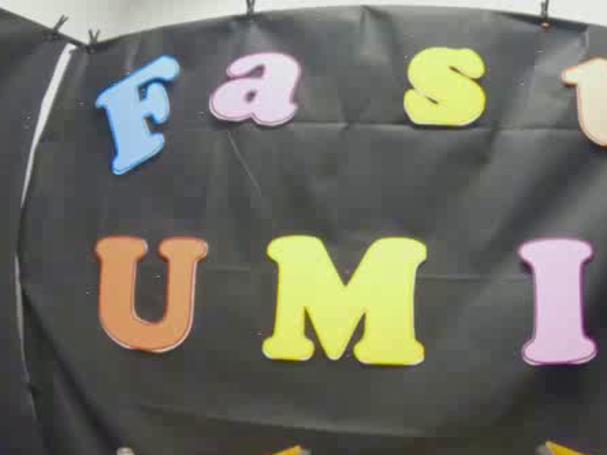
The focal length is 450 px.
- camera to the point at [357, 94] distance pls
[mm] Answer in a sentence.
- Relative to the camera, the point at [357, 94] sits at a depth of 1035 mm.
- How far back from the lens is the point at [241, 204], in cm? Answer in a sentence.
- The point at [241, 204] sits 103.9 cm from the camera.
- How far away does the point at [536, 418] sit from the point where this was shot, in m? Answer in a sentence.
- The point at [536, 418] sits 0.743 m from the camera.
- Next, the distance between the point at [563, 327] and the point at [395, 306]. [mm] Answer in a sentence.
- The Euclidean distance from the point at [563, 327] to the point at [395, 306] measures 364 mm.
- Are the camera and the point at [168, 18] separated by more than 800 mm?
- yes
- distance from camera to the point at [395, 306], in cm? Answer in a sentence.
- The camera sees the point at [395, 306] at a depth of 89.4 cm.
